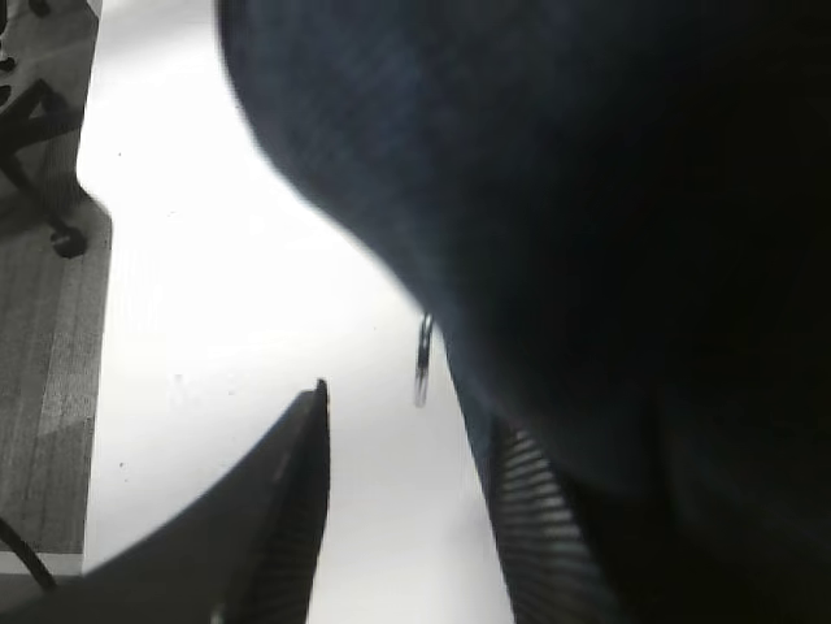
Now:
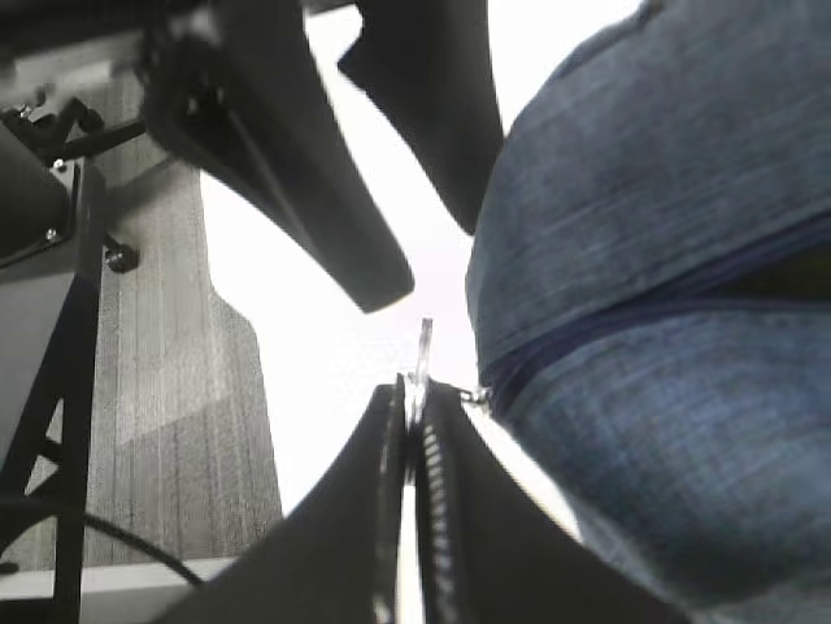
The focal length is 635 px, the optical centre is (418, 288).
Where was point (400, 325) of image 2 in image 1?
[286, 221]
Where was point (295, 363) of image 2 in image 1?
[151, 262]
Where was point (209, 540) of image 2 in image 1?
hidden
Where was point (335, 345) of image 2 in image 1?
[203, 242]
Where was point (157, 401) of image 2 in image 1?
[87, 392]
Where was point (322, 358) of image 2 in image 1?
[185, 256]
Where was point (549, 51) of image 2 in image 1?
out of view
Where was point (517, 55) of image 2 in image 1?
out of view
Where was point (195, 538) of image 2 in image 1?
hidden
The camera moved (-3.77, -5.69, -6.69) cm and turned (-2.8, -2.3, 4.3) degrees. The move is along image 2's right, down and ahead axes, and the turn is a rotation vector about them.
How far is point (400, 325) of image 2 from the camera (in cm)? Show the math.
Match in image 1: (286, 221)
Lens distortion: small
Without the rotation = (286, 221) rotated by (2.8, 2.3, -4.3) degrees = (306, 199)
Disparity in y = 199 - 325 = -126 px
Pixels from centre = 199 - 288 = -89 px
Depth = (focal length · move down - pixels from centre · move ahead) / disparity = (635 · (-5.69) - (-89) · (-6.69)) / (-126) = (-3613.15 - 595.41) / (-126) = -4208.56 / (-126) = 33.4 cm
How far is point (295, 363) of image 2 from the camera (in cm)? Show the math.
Match in image 1: (151, 262)
Lens distortion: small
Without the rotation = (151, 262) rotated by (2.8, 2.3, -4.3) degrees = (178, 250)
Disparity in x = 178 - 295 = -117 px
Pixels from centre = 178 - 418 = -240 px
Depth = (focal length · move right - pixels from centre · move ahead) / disparity = (635 · (-3.77) - (-240) · (-6.69)) / (-117) = (-2393.95 - 1605.6) / (-117) = -3999.55 / (-117) = 34.2 cm
